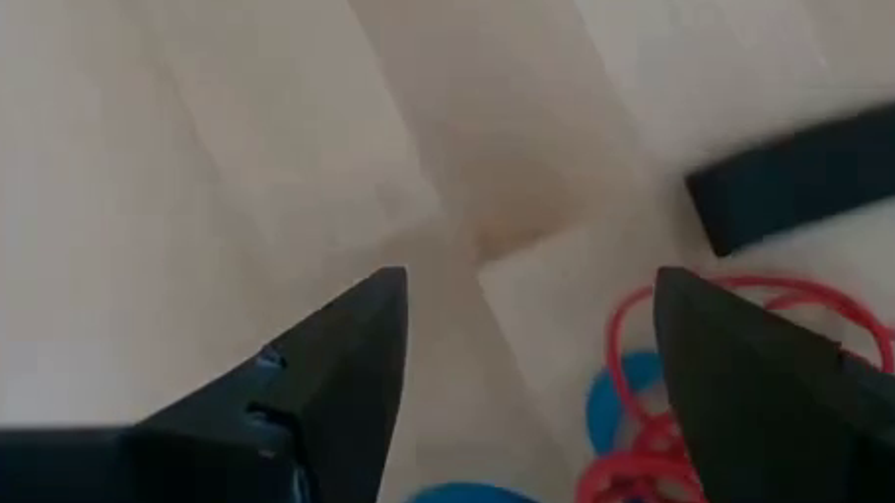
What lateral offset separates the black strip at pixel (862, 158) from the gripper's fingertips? Close to 7.3 cm right.
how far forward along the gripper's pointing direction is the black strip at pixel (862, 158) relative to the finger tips 3.7 cm more.
